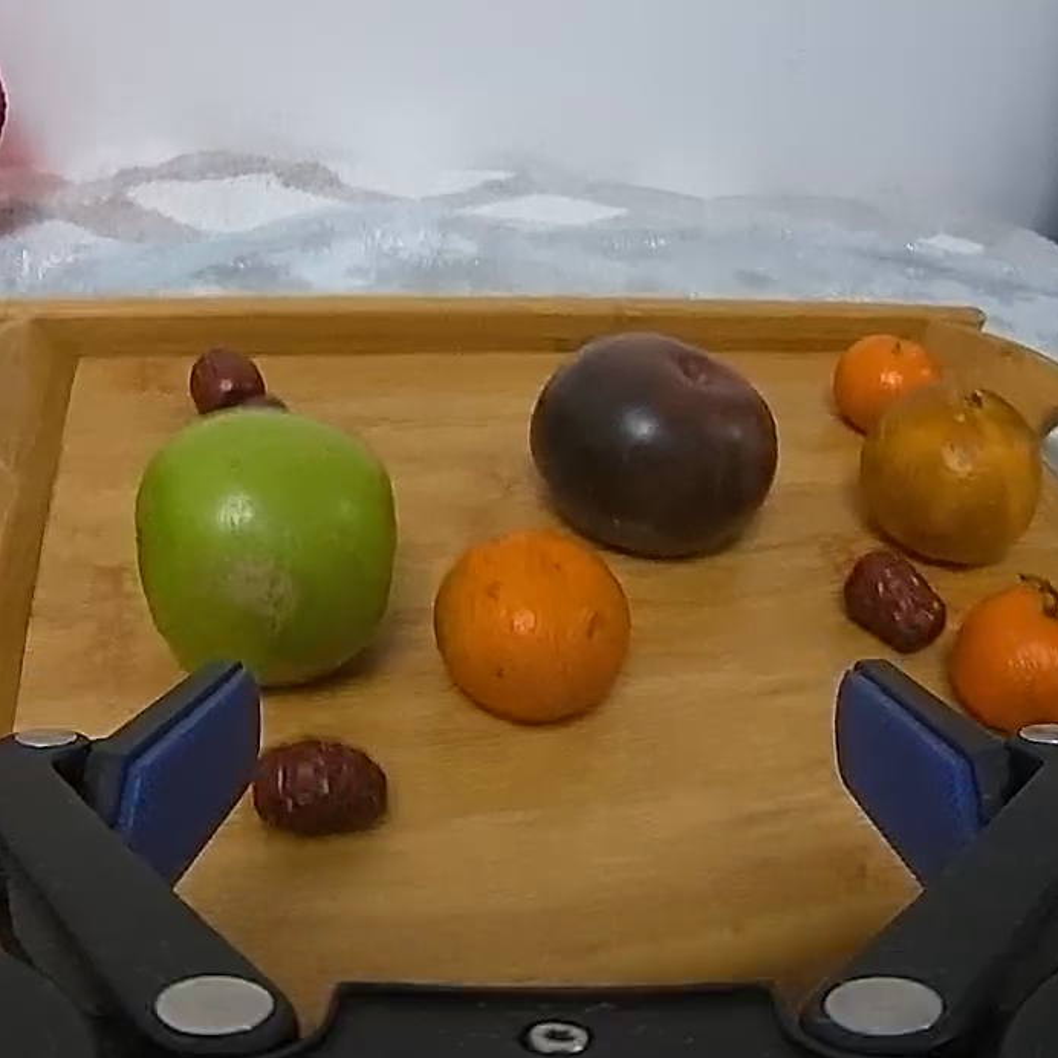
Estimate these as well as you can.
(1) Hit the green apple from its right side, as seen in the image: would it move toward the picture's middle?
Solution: no
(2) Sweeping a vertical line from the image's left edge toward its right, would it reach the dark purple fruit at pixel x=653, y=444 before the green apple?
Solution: no
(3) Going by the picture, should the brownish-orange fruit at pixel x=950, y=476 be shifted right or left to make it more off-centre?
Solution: right
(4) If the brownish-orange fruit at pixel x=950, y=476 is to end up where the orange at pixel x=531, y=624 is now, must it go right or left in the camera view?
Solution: left
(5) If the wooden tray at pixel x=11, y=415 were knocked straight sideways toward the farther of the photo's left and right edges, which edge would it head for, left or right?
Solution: right
